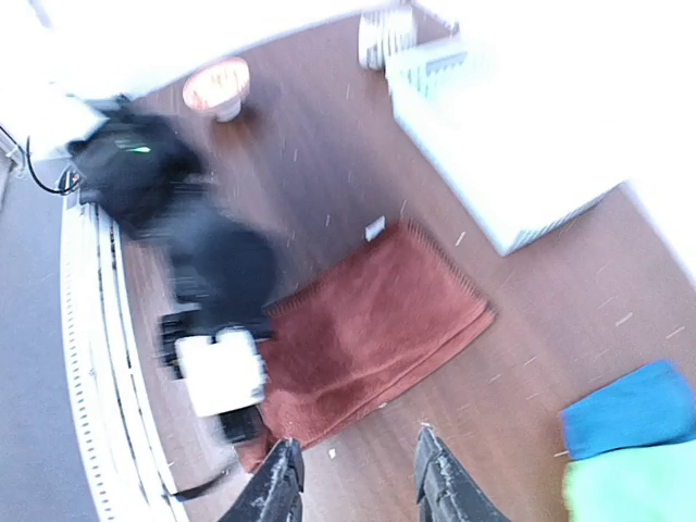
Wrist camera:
[request] Given that the green towel located at (638, 484) won't move, must the rust-red towel located at (395, 310) go left or right to reach it?
[reply] right
[request] Picture-wise, does getting the green towel located at (638, 484) to the rust-red towel located at (395, 310) require moving it down or up?
[reply] up
[request] Is the rust-red towel located at (395, 310) at a smaller or larger distance from the camera than the green towel located at (638, 484)? Say closer or farther.
[reply] farther
